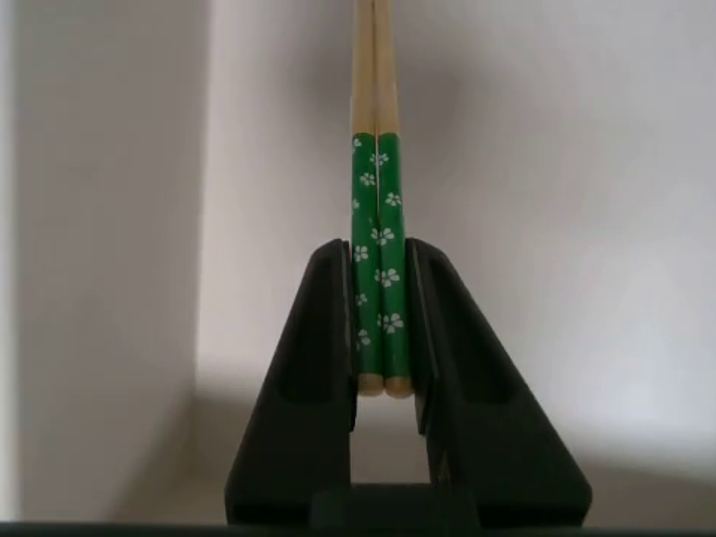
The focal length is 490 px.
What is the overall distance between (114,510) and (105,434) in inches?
1.78

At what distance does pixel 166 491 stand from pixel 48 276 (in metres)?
0.162

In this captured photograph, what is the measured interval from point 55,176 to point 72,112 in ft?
0.088

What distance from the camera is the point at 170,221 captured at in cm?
26.2

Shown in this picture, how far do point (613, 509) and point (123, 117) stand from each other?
0.329 metres

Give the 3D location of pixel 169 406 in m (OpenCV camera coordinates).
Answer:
(-0.111, 0.081, 0.283)

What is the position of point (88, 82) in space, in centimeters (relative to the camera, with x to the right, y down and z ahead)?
(-10.9, -7.5, 19.3)

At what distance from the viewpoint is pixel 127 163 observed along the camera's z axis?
22.2 centimetres

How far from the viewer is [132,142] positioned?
223mm

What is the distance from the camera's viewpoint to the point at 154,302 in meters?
0.256

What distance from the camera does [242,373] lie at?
0.989 ft

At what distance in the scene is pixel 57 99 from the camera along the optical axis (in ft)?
0.588

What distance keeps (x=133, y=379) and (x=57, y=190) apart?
0.108 meters

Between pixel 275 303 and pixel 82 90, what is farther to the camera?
pixel 275 303

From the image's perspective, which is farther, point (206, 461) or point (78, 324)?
point (206, 461)

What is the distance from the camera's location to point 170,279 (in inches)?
10.57

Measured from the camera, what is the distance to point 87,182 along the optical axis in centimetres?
19.9

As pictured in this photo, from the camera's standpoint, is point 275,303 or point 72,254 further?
point 275,303

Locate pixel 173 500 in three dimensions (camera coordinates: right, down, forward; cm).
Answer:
(-10.8, 13.5, 28.0)

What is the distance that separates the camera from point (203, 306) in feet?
0.983

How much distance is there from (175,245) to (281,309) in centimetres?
7.1
